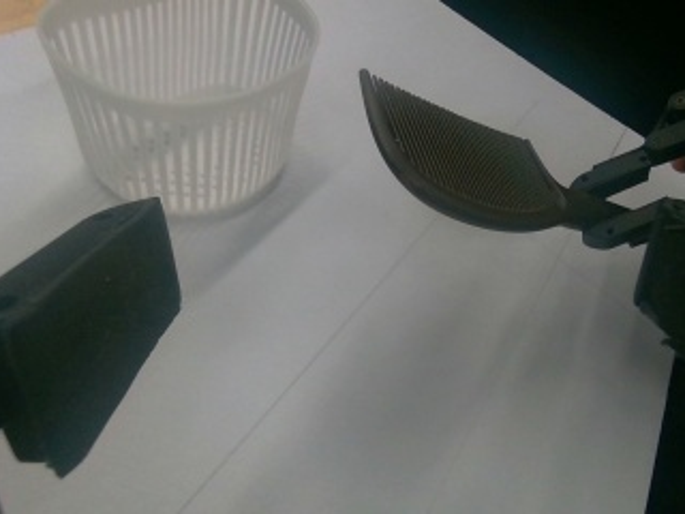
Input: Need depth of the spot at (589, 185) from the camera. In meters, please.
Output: 0.220 meters
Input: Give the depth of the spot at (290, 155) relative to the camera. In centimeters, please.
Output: 33.4 centimeters
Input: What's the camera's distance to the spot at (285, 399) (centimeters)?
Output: 23.9 centimeters
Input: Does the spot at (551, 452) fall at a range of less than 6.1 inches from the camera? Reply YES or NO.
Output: NO
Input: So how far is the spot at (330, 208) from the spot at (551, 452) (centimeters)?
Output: 20.2 centimeters
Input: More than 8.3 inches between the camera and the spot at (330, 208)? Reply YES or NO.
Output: YES
